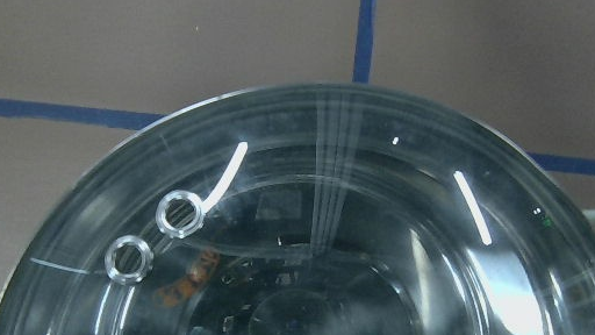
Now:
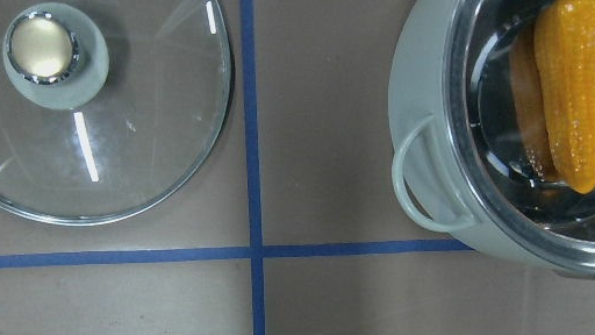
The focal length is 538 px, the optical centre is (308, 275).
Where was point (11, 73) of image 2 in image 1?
out of view
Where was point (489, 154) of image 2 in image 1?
out of view
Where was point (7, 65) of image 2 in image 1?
out of view
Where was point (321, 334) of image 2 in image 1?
out of view
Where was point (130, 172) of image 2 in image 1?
out of view
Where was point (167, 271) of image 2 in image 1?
out of view
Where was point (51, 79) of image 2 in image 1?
out of view
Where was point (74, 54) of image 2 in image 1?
out of view
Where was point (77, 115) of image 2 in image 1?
out of view
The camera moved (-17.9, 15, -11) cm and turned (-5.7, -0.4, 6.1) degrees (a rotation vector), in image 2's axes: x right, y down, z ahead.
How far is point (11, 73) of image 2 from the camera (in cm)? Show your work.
In image 1: out of view, so can't triangulate
Depth ≈ 36.4 cm
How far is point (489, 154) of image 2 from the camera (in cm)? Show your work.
In image 1: out of view, so can't triangulate
Depth ≈ 40.3 cm
